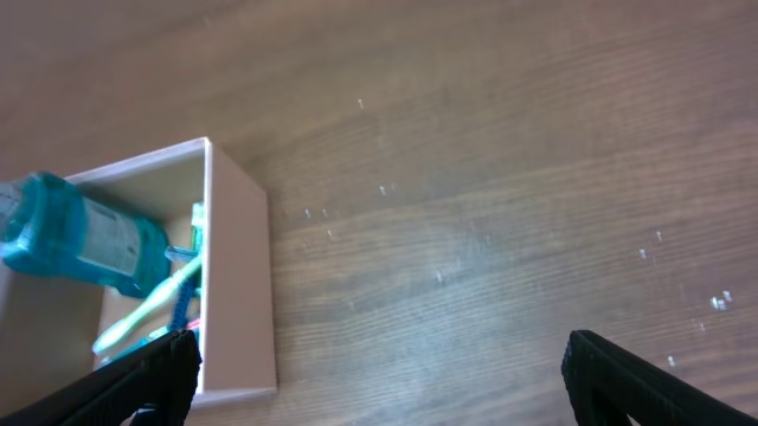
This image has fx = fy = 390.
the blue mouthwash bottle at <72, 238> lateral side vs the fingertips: left
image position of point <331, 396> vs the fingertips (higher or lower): lower
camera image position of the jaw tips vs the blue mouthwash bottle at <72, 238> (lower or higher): lower
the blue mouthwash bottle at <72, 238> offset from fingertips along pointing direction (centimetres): 18.1
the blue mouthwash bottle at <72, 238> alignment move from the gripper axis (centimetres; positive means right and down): -23.1, 6.7
